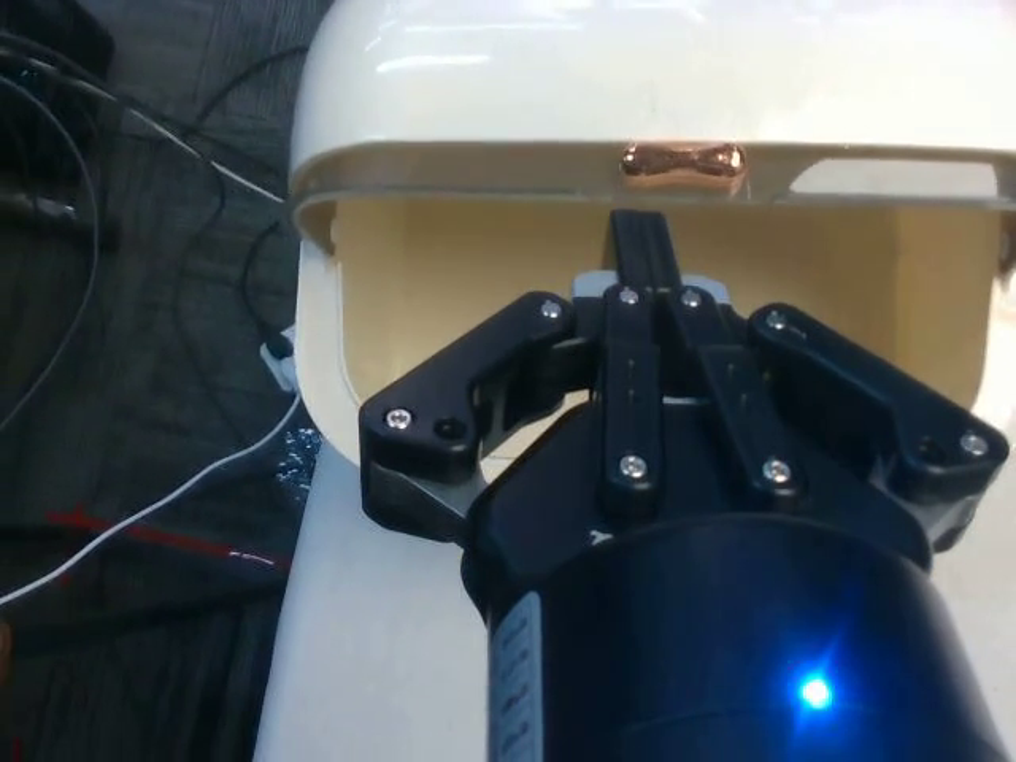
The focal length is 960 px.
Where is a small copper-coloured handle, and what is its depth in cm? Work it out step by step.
Position in the image: (651, 165)
Endpoints: (621, 168), (746, 168)
Size in pixels = 746 − 621 = 125 px
True size ≈ 4.4 cm
Distance = focal length × true size / size in pixels = 960 × 4.4 / 125 = 33.8 cm
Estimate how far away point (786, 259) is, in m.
0.597
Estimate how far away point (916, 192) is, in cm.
33.9
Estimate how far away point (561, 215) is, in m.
0.596
